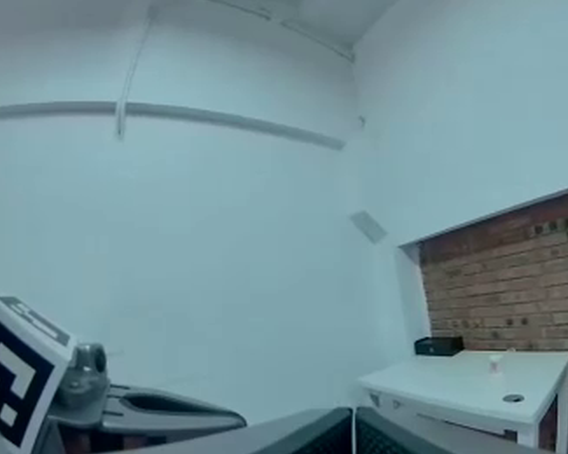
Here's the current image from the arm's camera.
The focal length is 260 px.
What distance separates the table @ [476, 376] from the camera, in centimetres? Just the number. 71.3
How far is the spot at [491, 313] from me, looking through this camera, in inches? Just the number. 38.4
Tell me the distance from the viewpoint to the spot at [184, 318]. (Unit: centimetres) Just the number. 105.9
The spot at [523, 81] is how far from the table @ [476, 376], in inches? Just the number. 50.2
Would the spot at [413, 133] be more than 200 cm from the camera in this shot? nope
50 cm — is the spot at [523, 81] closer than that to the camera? nope
